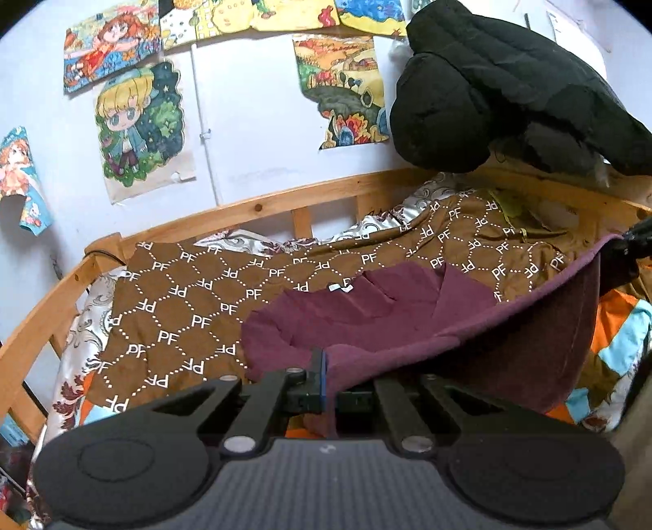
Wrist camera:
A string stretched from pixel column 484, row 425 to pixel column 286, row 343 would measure 0.422 metres.
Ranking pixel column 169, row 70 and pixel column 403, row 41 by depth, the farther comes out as pixel column 403, row 41.
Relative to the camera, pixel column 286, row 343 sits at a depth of 0.467 metres.
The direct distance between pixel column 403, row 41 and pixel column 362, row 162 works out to 0.465 metres.
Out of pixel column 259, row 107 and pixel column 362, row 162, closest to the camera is pixel column 259, row 107.
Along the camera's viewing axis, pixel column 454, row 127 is 0.546 metres out.
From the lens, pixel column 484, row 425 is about 0.063 metres away.
